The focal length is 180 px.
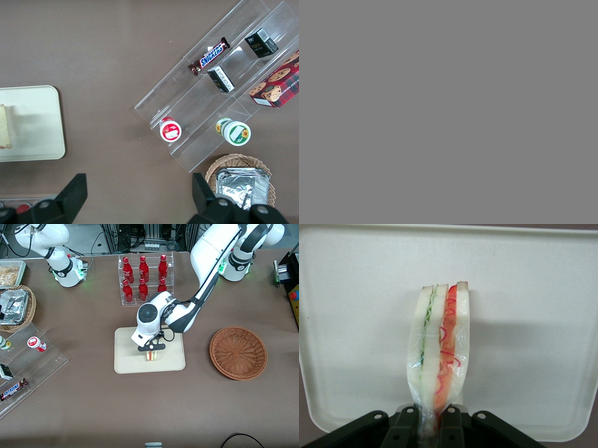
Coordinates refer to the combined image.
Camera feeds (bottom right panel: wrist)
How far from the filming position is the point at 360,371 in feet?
0.788

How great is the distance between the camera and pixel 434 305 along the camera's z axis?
0.155m

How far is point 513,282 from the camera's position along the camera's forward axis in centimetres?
21.0

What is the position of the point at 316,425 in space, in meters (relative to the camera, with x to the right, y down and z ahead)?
(-0.185, 0.122, 0.252)

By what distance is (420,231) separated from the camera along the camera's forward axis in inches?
7.76

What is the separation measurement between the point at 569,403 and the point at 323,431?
354 millimetres

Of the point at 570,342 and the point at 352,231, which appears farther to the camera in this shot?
the point at 570,342

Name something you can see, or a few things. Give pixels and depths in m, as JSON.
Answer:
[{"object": "tray", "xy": [532, 317], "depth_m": 0.220}]

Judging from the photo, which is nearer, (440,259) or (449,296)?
(449,296)

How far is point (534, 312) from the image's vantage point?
0.218 metres

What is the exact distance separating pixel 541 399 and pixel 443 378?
189mm

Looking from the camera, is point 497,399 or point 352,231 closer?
point 352,231

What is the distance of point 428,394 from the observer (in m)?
0.119

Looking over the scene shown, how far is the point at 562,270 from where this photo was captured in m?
0.206

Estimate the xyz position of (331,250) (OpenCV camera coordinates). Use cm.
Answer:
(-13.2, -10.0, 20.2)

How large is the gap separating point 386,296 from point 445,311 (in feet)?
0.326

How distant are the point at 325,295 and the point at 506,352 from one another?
0.760ft

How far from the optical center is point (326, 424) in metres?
0.255
